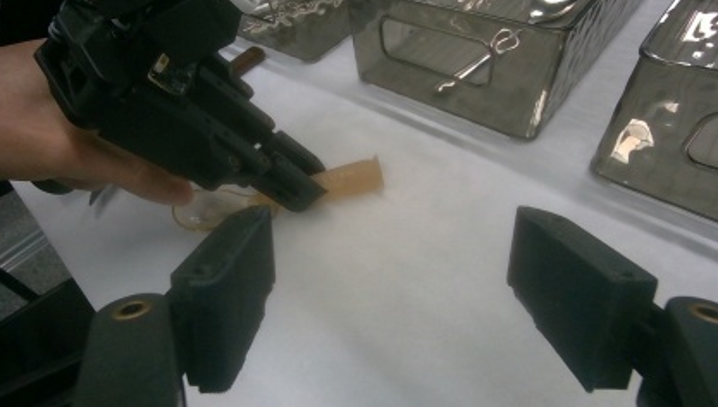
Prompt: When you look at this photo, can you tell me which of the two, the spot at (637, 16) or the spot at (257, 159), is positioned farther away from the camera that took it?
[a] the spot at (637, 16)
[b] the spot at (257, 159)
Response: a

Prompt: When you look at this photo, can you tell me which of the two, the spot at (367, 297) or the spot at (429, 112), is positioned farther away from the camera that took it?
[a] the spot at (429, 112)
[b] the spot at (367, 297)
Response: a

Prompt: When you look at this photo, can you tell me which of the two, the spot at (55, 233) or the spot at (279, 356), is positioned farther away from the camera that took it?
[a] the spot at (279, 356)
[b] the spot at (55, 233)
Response: b

Prompt: i need the depth for the spot at (668, 242)
[a] 130 mm
[b] 189 mm
Response: b

